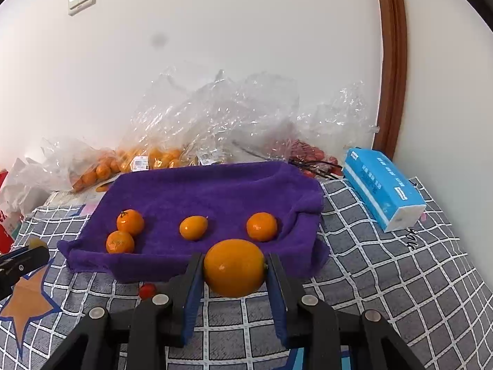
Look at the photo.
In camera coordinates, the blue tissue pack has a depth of 0.24 metres.
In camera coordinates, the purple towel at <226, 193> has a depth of 0.37 metres.
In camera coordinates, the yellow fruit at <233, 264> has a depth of 0.10 metres.
